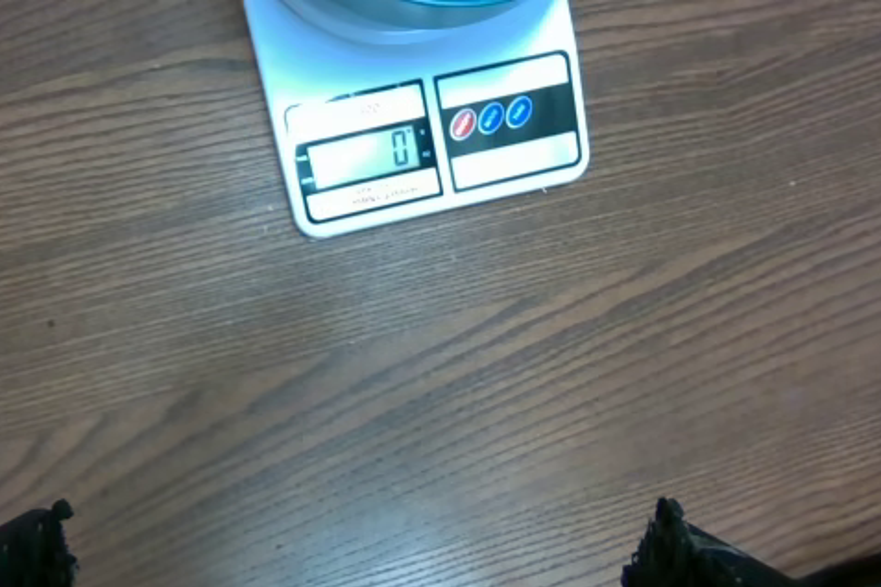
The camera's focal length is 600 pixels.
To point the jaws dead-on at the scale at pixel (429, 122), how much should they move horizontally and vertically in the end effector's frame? 3.2 centimeters right, 3.6 centimeters up
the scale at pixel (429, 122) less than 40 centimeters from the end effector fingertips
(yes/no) Yes
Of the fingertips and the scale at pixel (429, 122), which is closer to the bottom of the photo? The fingertips
